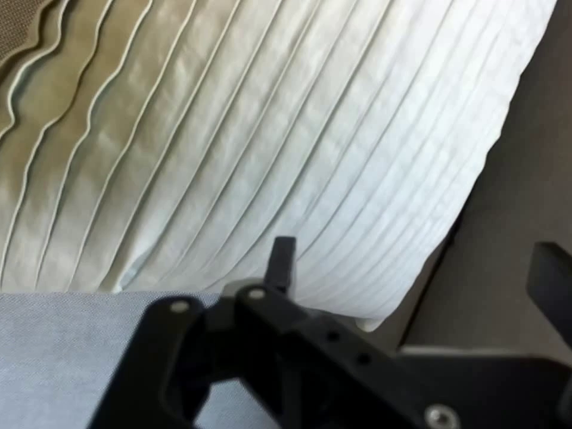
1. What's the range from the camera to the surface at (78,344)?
29.8 cm
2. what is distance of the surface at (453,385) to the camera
8.1 cm
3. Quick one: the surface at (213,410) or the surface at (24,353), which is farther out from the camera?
the surface at (213,410)
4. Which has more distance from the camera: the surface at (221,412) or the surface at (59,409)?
the surface at (221,412)
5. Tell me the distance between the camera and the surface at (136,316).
30.8 cm
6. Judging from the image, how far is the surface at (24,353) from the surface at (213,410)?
14.9 cm
